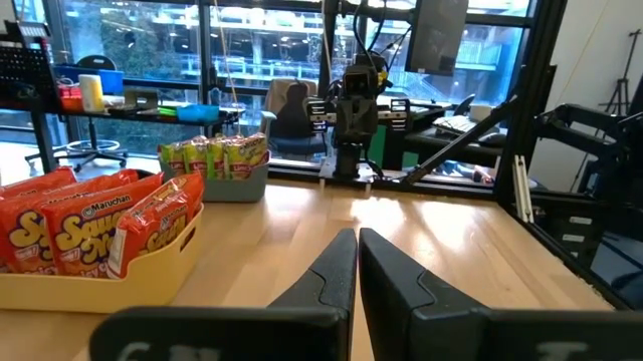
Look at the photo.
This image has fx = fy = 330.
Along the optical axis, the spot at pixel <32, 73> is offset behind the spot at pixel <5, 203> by 4.9 ft.
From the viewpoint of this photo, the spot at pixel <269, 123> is 9.9 ft away.
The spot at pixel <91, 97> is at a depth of 6.4 ft.
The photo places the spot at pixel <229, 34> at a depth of 10.6 ft.
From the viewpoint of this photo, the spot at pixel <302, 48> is 10.7 ft away.
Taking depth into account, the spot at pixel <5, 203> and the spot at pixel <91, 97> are 6.8 ft apart.
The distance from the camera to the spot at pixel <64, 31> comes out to 10.4 ft.
